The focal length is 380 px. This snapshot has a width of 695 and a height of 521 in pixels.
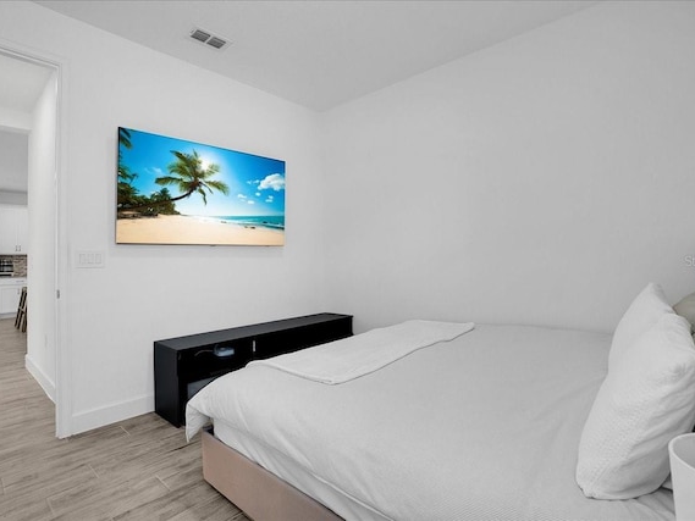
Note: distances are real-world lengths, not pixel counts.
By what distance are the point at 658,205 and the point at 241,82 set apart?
10.8ft

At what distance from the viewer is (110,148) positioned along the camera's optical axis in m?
2.67

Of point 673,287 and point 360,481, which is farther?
point 673,287

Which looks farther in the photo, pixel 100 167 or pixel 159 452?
pixel 100 167

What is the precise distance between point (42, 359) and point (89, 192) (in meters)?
1.86

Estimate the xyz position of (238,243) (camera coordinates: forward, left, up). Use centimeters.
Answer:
(332, 95, 15)

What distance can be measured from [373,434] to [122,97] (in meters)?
2.86

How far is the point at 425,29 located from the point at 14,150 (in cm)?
561

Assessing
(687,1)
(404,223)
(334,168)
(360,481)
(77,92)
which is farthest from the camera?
(334,168)

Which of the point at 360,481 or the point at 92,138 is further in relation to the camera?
the point at 92,138

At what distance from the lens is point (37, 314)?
3.61 meters

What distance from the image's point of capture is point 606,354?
1818 mm

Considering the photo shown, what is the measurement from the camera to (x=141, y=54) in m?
2.80

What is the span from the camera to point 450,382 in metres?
1.51

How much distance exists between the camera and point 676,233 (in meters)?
2.15

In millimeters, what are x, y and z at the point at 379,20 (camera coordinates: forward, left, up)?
(2539, -216, 1620)

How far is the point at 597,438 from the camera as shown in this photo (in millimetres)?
822

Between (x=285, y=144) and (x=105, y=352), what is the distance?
2382 mm

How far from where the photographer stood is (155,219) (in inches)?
111

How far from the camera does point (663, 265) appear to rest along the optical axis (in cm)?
219

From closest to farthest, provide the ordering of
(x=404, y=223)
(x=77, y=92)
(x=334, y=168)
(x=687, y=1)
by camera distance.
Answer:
(x=687, y=1) < (x=77, y=92) < (x=404, y=223) < (x=334, y=168)

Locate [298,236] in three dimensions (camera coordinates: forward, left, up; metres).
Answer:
(3.95, 0.51, 0.25)

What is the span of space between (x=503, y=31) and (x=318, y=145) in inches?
82.3
